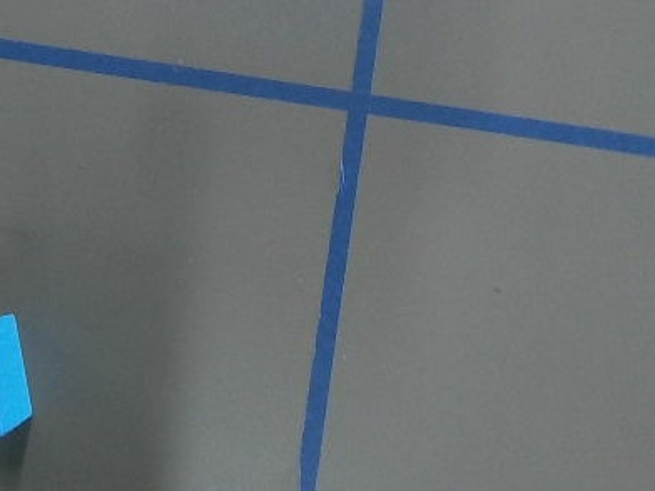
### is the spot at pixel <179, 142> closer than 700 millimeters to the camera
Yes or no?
Yes

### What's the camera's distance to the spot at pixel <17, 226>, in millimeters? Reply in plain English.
The spot at pixel <17, 226> has a depth from the camera of 374 millimeters.

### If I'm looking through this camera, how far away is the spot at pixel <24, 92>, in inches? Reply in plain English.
From the viewpoint of this photo, the spot at pixel <24, 92> is 14.7 inches away.

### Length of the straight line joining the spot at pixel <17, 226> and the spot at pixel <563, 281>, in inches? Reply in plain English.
The spot at pixel <17, 226> and the spot at pixel <563, 281> are 10.9 inches apart.

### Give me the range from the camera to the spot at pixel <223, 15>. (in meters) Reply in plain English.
The camera sees the spot at pixel <223, 15> at a depth of 0.385 meters.

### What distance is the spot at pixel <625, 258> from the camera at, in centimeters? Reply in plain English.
The spot at pixel <625, 258> has a depth from the camera of 40.7 centimeters.

